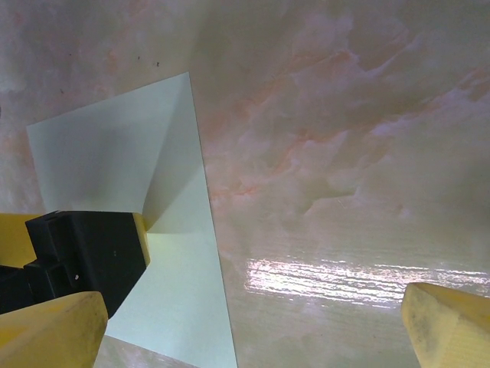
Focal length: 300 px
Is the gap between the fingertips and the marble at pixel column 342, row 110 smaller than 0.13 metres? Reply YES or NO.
YES
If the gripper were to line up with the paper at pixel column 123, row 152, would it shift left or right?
The answer is left.
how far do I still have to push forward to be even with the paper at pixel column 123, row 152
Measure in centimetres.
The paper at pixel column 123, row 152 is 13.0 centimetres ahead.
